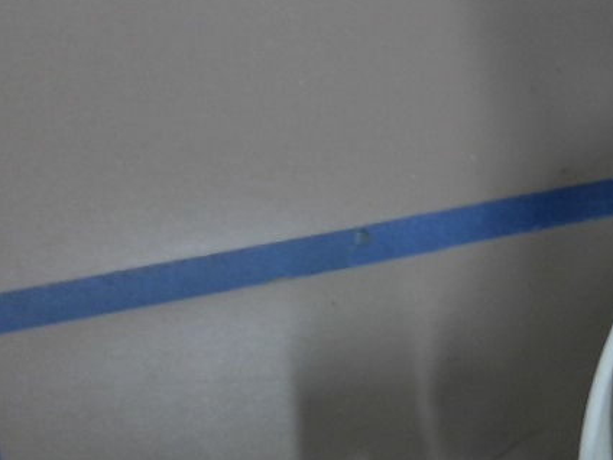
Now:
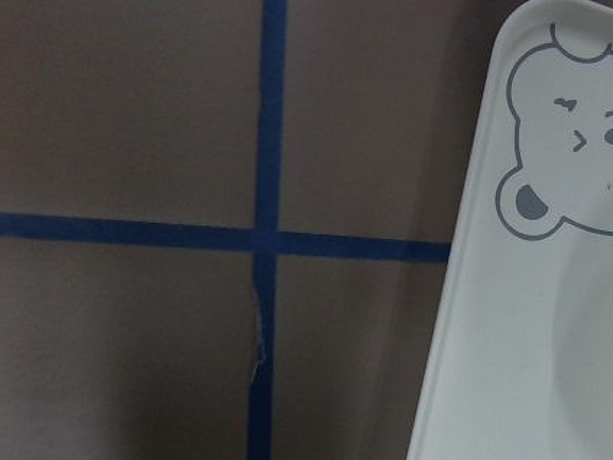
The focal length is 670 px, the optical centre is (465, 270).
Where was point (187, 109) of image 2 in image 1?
out of view
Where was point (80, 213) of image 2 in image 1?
out of view
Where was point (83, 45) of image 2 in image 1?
out of view
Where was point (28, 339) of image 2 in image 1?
out of view
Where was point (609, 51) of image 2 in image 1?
out of view
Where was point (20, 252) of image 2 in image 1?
out of view
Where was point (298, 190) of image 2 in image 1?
out of view
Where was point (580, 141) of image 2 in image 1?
out of view
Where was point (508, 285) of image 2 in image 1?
out of view
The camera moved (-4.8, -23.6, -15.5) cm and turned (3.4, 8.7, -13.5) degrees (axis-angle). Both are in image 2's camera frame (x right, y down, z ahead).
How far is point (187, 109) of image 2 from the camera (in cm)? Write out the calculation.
In image 1: out of view, so can't triangulate
Depth ≈ 27.4 cm
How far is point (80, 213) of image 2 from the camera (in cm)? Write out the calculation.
In image 1: out of view, so can't triangulate
Depth ≈ 26.7 cm
